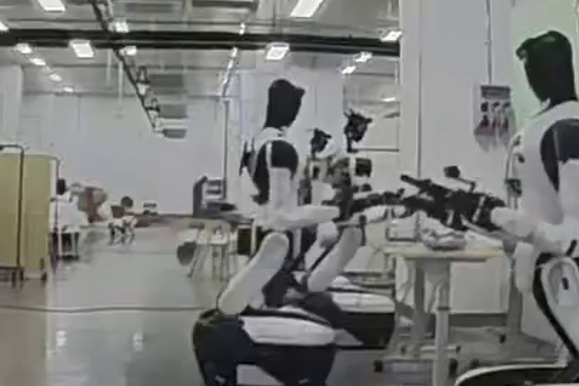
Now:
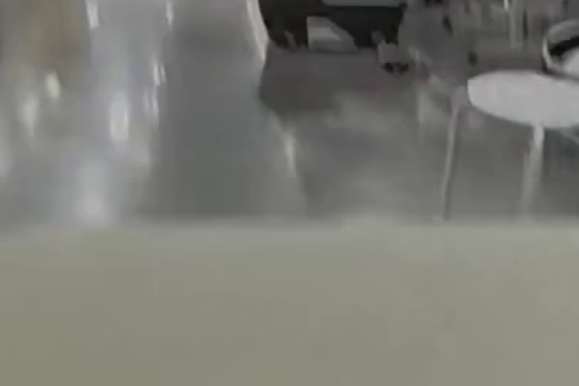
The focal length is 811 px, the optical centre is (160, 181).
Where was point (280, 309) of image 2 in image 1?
out of view
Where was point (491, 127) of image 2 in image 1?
out of view
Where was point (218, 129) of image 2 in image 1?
out of view
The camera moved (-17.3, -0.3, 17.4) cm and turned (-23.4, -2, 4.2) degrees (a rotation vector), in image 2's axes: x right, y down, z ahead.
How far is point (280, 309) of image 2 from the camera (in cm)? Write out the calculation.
In image 1: out of view, so can't triangulate
Depth ≈ 83.0 cm
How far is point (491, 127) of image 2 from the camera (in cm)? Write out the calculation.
In image 1: out of view, so can't triangulate
Depth ≈ 162.5 cm
